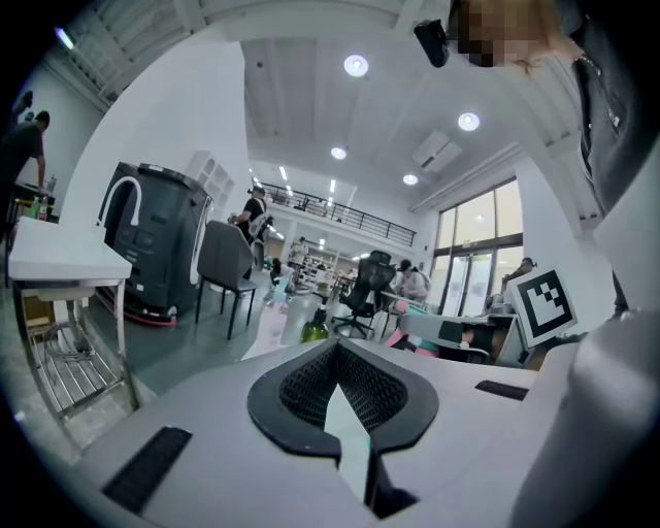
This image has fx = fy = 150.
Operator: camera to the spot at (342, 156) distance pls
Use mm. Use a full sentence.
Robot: The spot at (342, 156) has a depth from the camera of 4720 mm.
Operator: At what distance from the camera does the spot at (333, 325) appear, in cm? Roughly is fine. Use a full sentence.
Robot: From the lens, the spot at (333, 325) is about 202 cm away.
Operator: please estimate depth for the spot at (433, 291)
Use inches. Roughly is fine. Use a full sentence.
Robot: The spot at (433, 291) sits 192 in from the camera.
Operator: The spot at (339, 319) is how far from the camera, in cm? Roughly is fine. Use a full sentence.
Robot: The spot at (339, 319) lies at roughly 206 cm from the camera.
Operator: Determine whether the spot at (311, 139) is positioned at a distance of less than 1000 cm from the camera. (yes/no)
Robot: yes
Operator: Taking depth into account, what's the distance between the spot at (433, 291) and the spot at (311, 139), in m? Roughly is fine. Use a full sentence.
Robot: The spot at (433, 291) and the spot at (311, 139) are 7.36 m apart.
